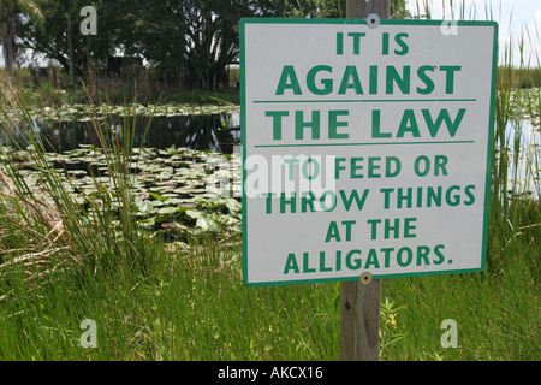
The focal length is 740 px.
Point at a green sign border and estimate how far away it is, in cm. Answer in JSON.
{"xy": [381, 23], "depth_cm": 177.0}
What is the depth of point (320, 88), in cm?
176.8
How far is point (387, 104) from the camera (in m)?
1.796
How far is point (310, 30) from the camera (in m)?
1.752
